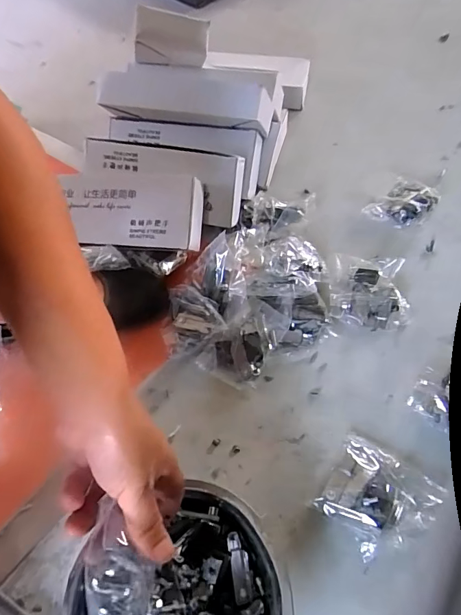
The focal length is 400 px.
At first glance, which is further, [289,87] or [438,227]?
[289,87]

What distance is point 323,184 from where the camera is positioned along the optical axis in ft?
2.07

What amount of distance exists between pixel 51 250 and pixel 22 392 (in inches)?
12.26

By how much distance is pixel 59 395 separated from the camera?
25.0 cm

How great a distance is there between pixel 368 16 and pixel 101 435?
110.4cm

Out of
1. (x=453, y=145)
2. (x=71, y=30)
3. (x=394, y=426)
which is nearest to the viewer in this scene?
(x=394, y=426)

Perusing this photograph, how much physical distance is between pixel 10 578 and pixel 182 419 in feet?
0.71

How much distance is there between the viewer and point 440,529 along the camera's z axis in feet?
1.24

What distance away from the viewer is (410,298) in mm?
511

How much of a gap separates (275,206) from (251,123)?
115 mm

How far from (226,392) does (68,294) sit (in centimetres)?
25.9

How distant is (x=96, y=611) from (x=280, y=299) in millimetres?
342

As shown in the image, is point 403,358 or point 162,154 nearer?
point 403,358

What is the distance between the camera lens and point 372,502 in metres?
0.38

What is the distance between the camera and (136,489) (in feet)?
0.84

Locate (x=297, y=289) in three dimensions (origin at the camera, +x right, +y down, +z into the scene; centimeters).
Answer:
(8.1, -2.1, 48.4)

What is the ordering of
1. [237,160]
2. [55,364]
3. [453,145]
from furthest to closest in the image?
1. [453,145]
2. [237,160]
3. [55,364]

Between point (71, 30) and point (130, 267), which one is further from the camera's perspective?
point (71, 30)

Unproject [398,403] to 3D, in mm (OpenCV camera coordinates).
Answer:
(186, 106, 442)

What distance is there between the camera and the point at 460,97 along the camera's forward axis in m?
0.70

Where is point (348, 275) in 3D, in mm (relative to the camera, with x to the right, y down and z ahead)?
(153, -41, 518)

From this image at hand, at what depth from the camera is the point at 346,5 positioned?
936mm

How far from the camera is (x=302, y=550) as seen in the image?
38.2cm
